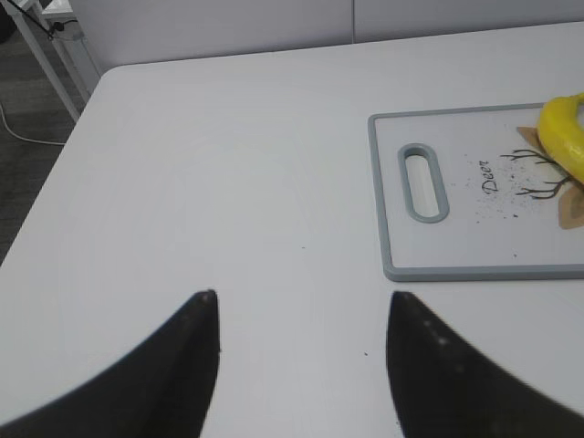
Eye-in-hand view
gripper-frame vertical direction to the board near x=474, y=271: Down
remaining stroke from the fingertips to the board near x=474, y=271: 24 centimeters
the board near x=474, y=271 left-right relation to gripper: Right
